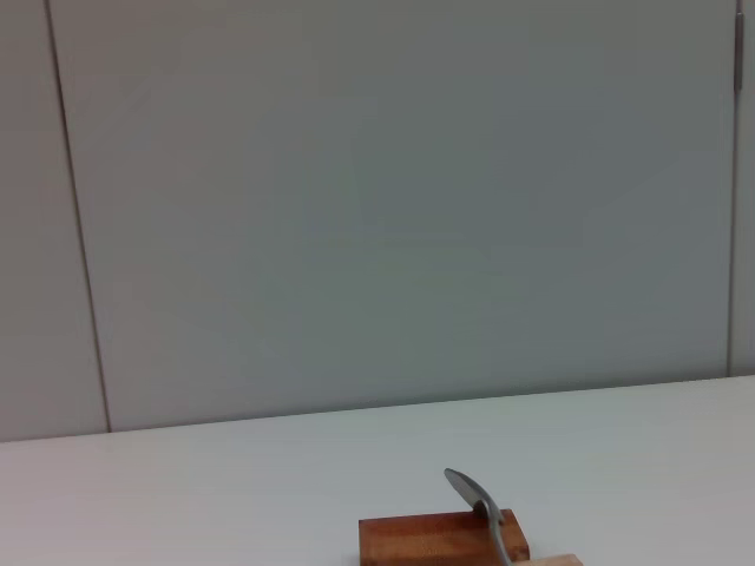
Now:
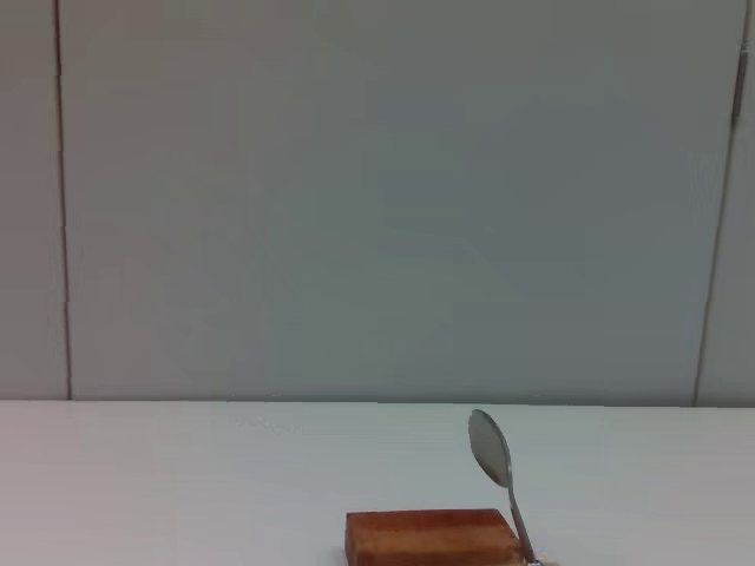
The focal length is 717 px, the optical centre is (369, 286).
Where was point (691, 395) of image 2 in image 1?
[725, 366]
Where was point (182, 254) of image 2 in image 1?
[199, 281]
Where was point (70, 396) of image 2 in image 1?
[109, 428]
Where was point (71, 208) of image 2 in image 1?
[90, 249]
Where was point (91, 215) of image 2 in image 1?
[109, 253]
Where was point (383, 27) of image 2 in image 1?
[368, 38]
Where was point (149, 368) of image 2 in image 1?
[181, 394]
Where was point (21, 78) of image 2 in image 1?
[29, 131]
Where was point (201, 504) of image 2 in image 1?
[233, 523]
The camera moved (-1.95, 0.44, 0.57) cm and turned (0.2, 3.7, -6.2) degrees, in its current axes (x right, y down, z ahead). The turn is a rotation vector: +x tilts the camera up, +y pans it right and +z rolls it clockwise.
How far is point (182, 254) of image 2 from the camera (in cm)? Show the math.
Same point in image 1: (199, 281)
Lens distortion: small
With the camera's turn undone = (199, 281) rotated by (-0.2, -3.7, 6.2) degrees = (151, 262)
Shift in x = 151 - 182 = -31 px
Pixels from centre = 151 - 369 = -218 px
Depth = (focal length * move right - pixels from centre * move ahead) / shift = (717 * (-1.95) - (-218) * 0.57) / (-31) = (-1398.15 - (-124.26)) / (-31) = -1273.89 / (-31) = 41.1 cm
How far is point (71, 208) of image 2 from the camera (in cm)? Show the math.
Same point in image 1: (90, 249)
Lens distortion: small
With the camera's turn undone = (90, 249) rotated by (-0.2, -3.7, 6.2) degrees = (41, 217)
Shift in x = 41 - 71 = -30 px
Pixels from centre = 41 - 369 = -328 px
Depth = (focal length * move right - pixels from centre * move ahead) / shift = (717 * (-1.95) - (-328) * 0.57) / (-30) = (-1398.15 - (-186.96)) / (-30) = -1211.19 / (-30) = 40.4 cm
